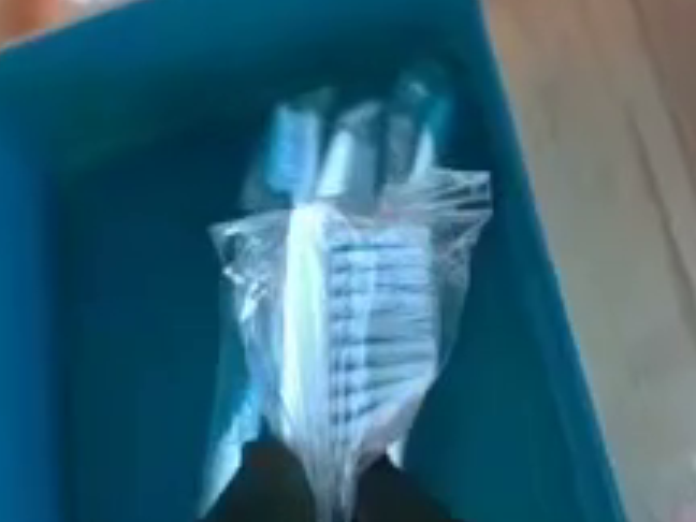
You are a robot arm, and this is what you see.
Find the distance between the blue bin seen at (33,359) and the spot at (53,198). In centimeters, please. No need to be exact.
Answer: Around 8 centimeters.
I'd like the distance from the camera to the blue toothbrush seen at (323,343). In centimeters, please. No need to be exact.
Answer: I'd say 11 centimeters.
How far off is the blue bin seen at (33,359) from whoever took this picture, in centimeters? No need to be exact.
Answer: Close to 36 centimeters.
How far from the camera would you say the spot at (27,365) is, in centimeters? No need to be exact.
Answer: Roughly 36 centimeters.
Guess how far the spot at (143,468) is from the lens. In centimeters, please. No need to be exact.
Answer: Its depth is about 36 centimeters.
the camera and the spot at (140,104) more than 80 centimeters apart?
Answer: No.
